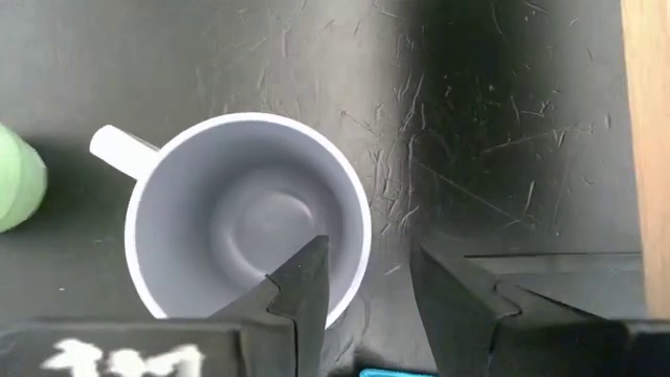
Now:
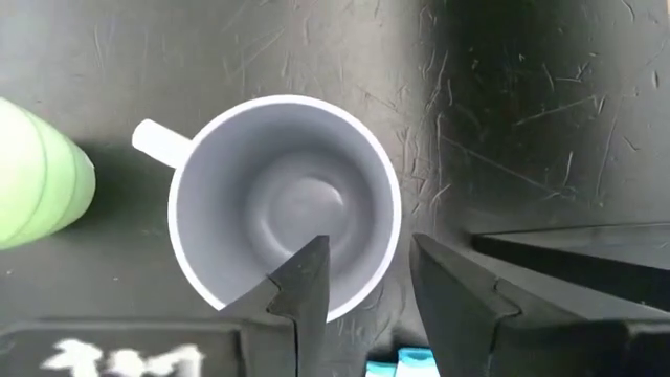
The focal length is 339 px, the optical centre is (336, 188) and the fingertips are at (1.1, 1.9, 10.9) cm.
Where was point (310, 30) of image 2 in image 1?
[289, 43]
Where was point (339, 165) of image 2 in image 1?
[310, 183]
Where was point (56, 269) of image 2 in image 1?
out of view
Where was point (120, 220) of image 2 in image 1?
[69, 226]
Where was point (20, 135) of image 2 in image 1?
out of view
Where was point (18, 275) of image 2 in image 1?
out of view
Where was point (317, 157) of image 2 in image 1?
[288, 173]
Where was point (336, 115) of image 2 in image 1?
[309, 135]
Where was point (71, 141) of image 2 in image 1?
[22, 140]
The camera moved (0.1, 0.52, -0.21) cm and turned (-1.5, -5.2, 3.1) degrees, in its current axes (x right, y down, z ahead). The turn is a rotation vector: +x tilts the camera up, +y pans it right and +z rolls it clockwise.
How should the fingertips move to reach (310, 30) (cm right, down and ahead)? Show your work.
Same point in image 1: (289, 43)
Lens distortion: small
Without the rotation = (289, 43) rotated by (1.5, 5.2, -3.1) degrees = (312, 36)
Disparity in y = 36 - 30 = 6 px, too small to triangulate
Depth by eye ≈ 22.1 cm
Right of the camera = (x - centre x) * depth / focal length = (310 - 336) * 22.1 / 339 = -1.7 cm
Down from the camera = (y - centre y) * depth / focal length = (30 - 188) * 22.1 / 339 = -10.3 cm
From the fingertips = (right, down, depth) - fingertips = (-1.7, -10.3, 22.1) - (1.1, 1.9, 10.9) = (-2.8, -12.2, 11.2) cm
If I closed now, would that point be between the fingertips? no
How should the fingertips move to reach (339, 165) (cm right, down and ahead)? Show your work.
Same point in image 1: (310, 183)
Lens distortion: small, but there's too little parallax to triangulate reliably
Depth by eye ≈ 19.6 cm
Right of the camera = (x - centre x) * depth / focal length = (339 - 336) * 19.6 / 339 = 0.2 cm
Down from the camera = (y - centre y) * depth / focal length = (165 - 188) * 19.6 / 339 = -1.3 cm
From the fingertips = (right, down, depth) - fingertips = (0.2, -1.3, 19.6) - (1.1, 1.9, 10.9) = (-0.9, -3.2, 8.7) cm
If I closed now, would that point be between the fingertips? no
